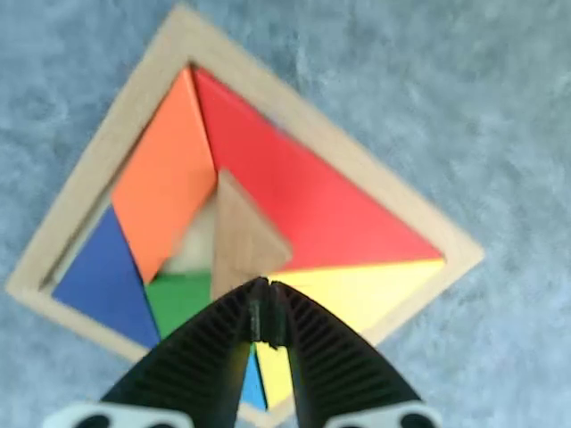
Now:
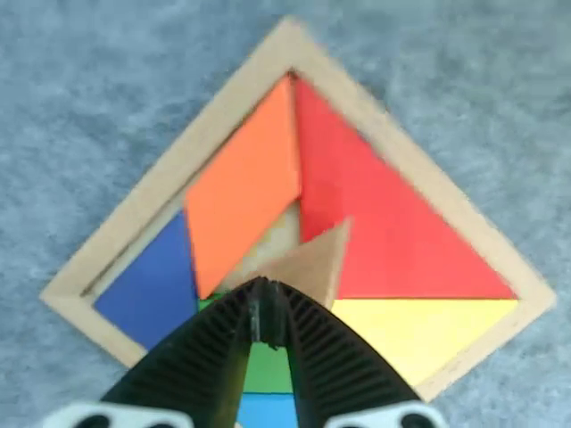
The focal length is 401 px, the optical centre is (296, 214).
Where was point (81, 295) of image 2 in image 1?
[40, 287]
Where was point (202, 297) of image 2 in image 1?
[146, 282]
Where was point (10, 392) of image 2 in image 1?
[5, 367]
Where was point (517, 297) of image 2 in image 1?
[446, 256]
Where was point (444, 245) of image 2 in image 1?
[369, 217]
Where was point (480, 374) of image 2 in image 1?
[421, 322]
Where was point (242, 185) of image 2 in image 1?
[163, 178]
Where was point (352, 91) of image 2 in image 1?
[257, 75]
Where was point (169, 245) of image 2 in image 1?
[108, 238]
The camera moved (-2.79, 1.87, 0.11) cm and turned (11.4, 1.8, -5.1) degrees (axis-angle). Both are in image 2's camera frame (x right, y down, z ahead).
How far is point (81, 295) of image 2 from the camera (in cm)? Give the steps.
In image 1: (40, 287)
Lens distortion: small
With the camera's turn undone = (40, 287) rotated by (-11.4, -1.8, 5.1) degrees = (-2, 350)
Disparity in x = -2 − 81 = -83 px
Pixels from centre = -2 − 296 = -298 px
Depth = (focal length × move right − pixels from centre × move ahead) / disparity = (401 × (-2.79) − (-298) × 0.11) / (-83) = (-1118.79 − (-32.78)) / (-83) = -1086.01 / (-83) = 13.1 cm
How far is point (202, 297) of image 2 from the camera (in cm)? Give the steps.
In image 1: (146, 282)
Lens distortion: small
With the camera's turn undone = (146, 282) rotated by (-11.4, -1.8, 5.1) degrees = (113, 354)
Disparity in x = 113 − 202 = -89 px
Pixels from centre = 113 − 296 = -183 px
Depth = (focal length × move right − pixels from centre × move ahead) / disparity = (401 × (-2.79) − (-183) × 0.11) / (-89) = (-1118.79 − (-20.13)) / (-89) = -1098.66 / (-89) = 12.3 cm
